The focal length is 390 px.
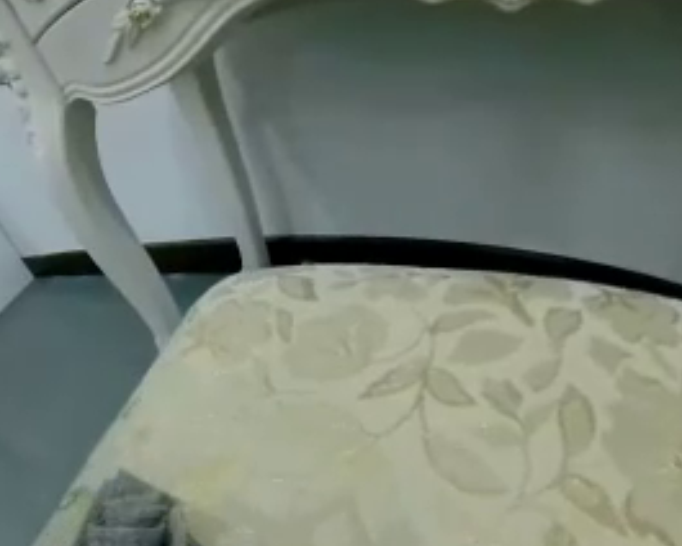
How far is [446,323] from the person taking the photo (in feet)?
0.534

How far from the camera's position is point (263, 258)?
888mm

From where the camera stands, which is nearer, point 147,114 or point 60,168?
point 60,168

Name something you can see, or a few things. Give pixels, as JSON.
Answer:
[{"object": "seat", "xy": [536, 449]}]

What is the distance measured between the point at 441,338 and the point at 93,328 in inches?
42.49

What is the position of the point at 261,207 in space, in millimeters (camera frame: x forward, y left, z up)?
(895, 165, 147)

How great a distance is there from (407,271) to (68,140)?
1.315ft

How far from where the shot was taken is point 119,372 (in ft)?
2.658

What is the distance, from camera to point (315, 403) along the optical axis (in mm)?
133

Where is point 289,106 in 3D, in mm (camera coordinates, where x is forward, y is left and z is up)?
(756, 75, 304)

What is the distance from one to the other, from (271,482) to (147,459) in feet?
0.158

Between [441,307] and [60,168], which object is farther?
[60,168]

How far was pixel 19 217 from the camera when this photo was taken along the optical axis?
3.555ft

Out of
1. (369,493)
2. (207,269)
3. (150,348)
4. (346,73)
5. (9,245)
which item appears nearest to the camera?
(369,493)

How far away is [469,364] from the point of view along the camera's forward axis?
145 mm

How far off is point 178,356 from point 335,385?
7.3 centimetres

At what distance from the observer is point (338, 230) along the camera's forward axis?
0.885 meters

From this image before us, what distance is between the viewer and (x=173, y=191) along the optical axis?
91.4cm
